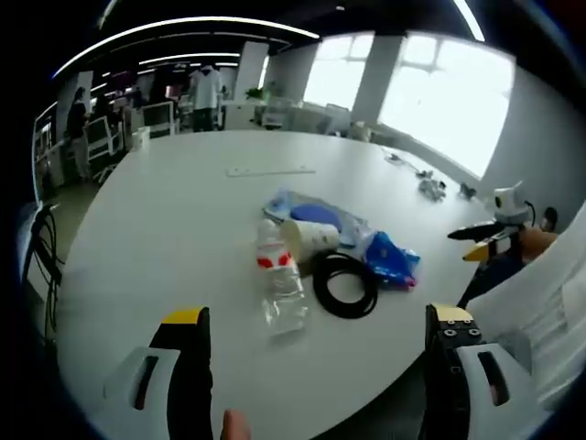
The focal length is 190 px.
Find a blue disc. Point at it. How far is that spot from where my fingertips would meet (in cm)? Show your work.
Where the fingertips would meet: pixel (308, 301), depth ≈ 12.4 cm
Blue disc: pixel (306, 213), depth ≈ 40.8 cm
Forward = object depth − fingertip depth = 40.8 − 12.4 = 28.4 cm
Right of the fingertips ≈ -1.0 cm
Down from the fingertips ≈ -7.8 cm
Straight-line distance = √(forward² + right² + down²) = √(28.4² + (-1.0)² + (-7.8)²) = 29.5 cm
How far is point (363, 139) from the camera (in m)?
2.104
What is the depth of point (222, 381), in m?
0.144
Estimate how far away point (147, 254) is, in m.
0.237
